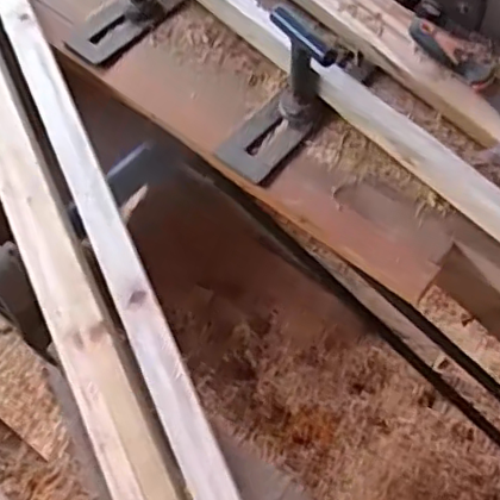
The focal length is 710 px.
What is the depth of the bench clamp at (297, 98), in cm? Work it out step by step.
Edges: (309, 25), (250, 182)
Real size ≈ 16.6 cm
Size in pixels = sqrt((309 - 250)^2 + (182 - 25)^2) = 168 px
Distance from the camera = focal length * real size / size in pixels = 710 * 16.6 / 168 = 70.2 cm
